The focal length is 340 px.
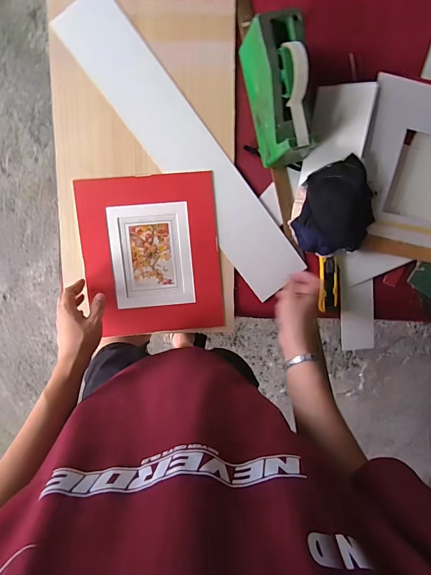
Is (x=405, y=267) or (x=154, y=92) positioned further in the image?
(x=405, y=267)

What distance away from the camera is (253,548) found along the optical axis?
8.52 inches

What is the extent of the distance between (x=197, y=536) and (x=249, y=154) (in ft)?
1.937

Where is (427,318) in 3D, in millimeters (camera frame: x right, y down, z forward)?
(430, 65, 718)

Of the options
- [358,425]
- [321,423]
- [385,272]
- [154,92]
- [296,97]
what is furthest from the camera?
[358,425]

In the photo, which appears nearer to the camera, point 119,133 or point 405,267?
point 119,133

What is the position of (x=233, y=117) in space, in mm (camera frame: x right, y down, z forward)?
(31, -301, 638)

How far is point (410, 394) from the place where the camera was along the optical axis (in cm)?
157.5

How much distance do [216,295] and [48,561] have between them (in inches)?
19.17

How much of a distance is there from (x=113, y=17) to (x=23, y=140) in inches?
35.45

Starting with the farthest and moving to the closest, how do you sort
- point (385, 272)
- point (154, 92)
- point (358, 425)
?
point (358, 425) > point (385, 272) > point (154, 92)

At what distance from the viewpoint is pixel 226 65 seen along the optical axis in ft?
2.051

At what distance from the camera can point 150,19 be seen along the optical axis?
601 mm

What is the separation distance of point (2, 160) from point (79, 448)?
1318mm

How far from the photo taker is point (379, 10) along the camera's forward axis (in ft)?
2.180

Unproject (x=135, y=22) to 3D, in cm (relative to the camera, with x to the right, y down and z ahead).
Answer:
(-13.4, -43.9, 59.9)

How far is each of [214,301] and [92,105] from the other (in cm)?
40.0

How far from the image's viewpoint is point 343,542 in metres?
0.234

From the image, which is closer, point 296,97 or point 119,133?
point 296,97

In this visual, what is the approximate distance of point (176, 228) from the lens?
2.090ft

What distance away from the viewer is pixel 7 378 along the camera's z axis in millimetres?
1368

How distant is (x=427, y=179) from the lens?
0.663 m

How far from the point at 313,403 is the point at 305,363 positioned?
0.054 m
